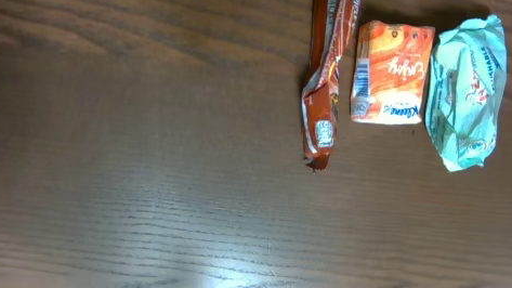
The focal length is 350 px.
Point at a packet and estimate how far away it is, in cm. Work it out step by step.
Location: (395, 46)
Edges: (385, 124), (397, 25)
Size in the image = sqrt((397 - 385)^2 + (124 - 25)^2) = 100 px
True size: about 7.2 cm
Distance = focal length * true size / size in the image = 350 * 7.2 / 100 = 25.2 cm
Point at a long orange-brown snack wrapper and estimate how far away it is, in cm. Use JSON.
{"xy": [342, 9], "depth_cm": 24.3}
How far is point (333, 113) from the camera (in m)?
0.260
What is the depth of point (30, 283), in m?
0.292
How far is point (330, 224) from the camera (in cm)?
31.7
